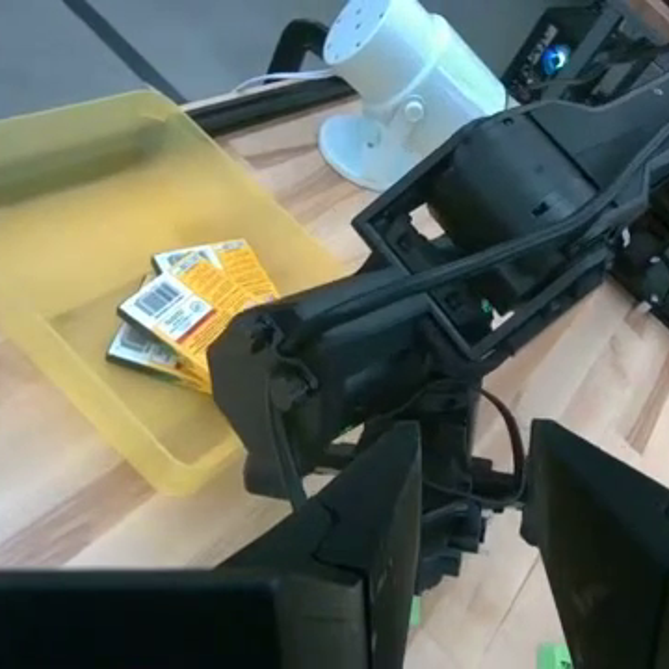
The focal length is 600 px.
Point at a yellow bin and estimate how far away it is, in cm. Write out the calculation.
Position in the image: (52, 194)
Endpoints: (18, 344), (221, 150)
Size in pixels = sqrt((221 - 18)^2 + (344 - 150)^2) = 281 px
True size: about 19.6 cm
Distance = focal length * true size / size in pixels = 600 * 19.6 / 281 = 41.9 cm
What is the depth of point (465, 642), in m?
0.398
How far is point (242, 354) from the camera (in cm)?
22.7
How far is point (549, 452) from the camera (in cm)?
9.3
